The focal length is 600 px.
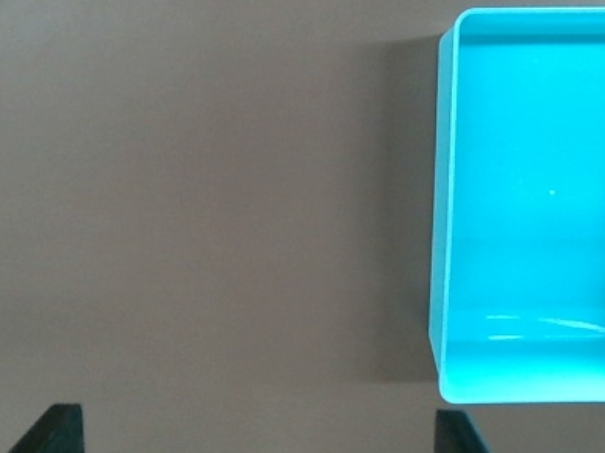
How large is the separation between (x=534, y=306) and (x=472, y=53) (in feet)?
0.840

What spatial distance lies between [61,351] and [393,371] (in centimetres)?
34.0

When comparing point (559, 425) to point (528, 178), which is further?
point (559, 425)

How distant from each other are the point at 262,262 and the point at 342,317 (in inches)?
3.86

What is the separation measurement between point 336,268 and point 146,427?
265 mm

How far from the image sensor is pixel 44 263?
0.592 meters

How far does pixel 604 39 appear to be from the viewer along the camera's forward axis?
53.0 cm

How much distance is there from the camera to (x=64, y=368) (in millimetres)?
620

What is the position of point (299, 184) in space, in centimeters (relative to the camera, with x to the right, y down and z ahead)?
(-0.3, -4.0, 56.9)

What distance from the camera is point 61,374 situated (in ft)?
2.038

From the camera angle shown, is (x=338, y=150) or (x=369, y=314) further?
(x=369, y=314)

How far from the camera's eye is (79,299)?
601 mm

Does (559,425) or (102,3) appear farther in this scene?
(559,425)

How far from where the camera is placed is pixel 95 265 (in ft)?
1.941

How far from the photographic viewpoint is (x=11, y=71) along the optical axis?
0.547 metres

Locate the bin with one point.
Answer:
(440, 200)

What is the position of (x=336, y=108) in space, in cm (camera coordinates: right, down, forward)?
(3.2, -10.9, 55.1)

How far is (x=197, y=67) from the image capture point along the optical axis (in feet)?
1.782
